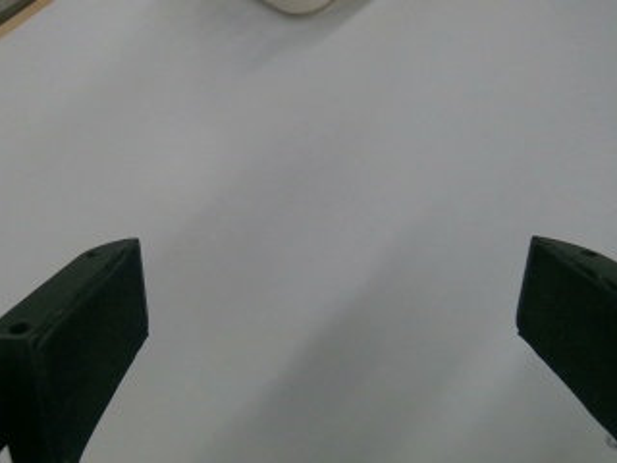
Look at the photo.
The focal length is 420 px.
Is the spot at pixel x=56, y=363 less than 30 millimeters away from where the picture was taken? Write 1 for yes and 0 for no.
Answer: 0
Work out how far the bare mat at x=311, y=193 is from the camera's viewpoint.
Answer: The z-distance from the camera to the bare mat at x=311, y=193 is 194 millimeters.
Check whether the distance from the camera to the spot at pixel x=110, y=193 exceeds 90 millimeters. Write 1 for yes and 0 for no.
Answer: 1
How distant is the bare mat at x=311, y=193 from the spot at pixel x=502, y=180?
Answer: The distance separating the spot at pixel x=502, y=180 and the bare mat at x=311, y=193 is roughly 81 millimeters.
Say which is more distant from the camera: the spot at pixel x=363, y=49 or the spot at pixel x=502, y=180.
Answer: Of the spot at pixel x=363, y=49 and the spot at pixel x=502, y=180, the more distant from the viewpoint is the spot at pixel x=363, y=49.
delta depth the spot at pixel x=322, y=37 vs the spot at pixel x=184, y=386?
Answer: Measured from the camera, the spot at pixel x=322, y=37 sits behind the spot at pixel x=184, y=386 by 74 millimeters.
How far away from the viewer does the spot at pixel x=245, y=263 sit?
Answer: Seen from the camera, the spot at pixel x=245, y=263 lies at a depth of 184 millimeters.
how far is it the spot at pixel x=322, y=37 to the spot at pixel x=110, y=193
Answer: The 3D distance between the spot at pixel x=322, y=37 and the spot at pixel x=110, y=193 comes to 147 millimeters.
